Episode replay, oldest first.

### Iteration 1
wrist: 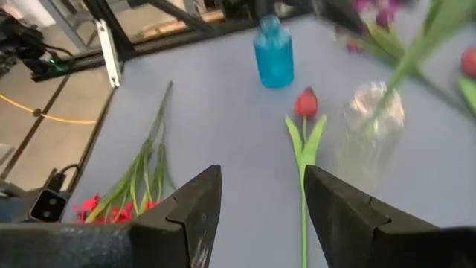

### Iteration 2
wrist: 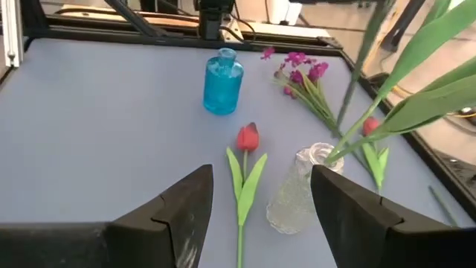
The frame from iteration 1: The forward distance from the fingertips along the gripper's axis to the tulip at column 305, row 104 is 9.9 in.
